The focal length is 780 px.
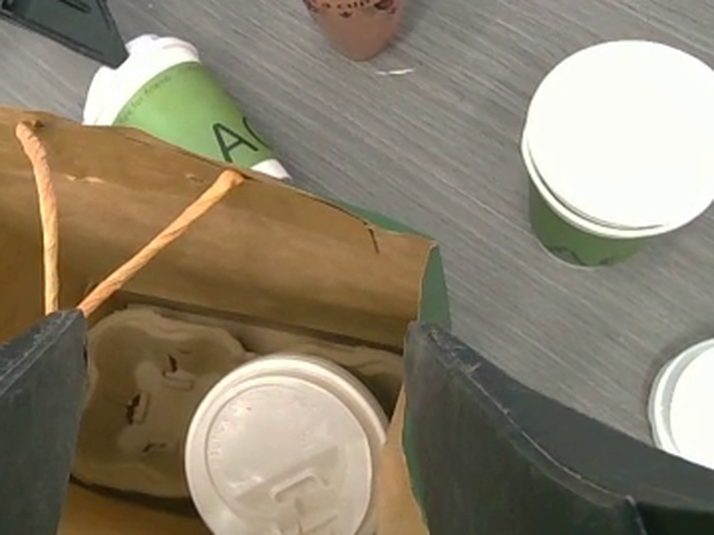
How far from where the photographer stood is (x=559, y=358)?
0.459m

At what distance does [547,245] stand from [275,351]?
0.167m

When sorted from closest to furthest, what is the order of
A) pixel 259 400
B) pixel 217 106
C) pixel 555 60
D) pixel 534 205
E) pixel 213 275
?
pixel 259 400 < pixel 213 275 < pixel 534 205 < pixel 217 106 < pixel 555 60

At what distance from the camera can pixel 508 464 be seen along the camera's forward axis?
93mm

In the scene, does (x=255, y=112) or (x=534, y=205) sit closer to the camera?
(x=534, y=205)

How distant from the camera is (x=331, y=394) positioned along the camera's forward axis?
31.5 cm

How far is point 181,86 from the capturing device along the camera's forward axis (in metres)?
0.457

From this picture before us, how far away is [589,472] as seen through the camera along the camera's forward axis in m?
0.080

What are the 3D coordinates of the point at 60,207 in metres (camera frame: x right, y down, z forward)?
(-0.120, -0.024, 0.302)

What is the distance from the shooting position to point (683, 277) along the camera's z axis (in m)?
0.463

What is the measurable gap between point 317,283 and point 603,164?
139mm

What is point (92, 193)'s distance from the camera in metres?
0.283

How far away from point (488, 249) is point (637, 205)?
0.137 m

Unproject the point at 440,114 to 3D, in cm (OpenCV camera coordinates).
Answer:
(5.2, -9.8, 50.6)

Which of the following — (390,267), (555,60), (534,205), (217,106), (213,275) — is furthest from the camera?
(555,60)

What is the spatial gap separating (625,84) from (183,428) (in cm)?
29.2

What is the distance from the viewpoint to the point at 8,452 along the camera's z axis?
0.328ft

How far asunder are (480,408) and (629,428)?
1.222 ft

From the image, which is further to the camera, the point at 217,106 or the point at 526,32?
the point at 526,32

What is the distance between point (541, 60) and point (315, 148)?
6.05 inches

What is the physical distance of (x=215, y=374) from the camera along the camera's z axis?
440 millimetres

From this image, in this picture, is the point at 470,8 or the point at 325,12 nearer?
the point at 325,12

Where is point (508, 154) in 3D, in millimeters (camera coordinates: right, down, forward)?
(92, -70, 495)
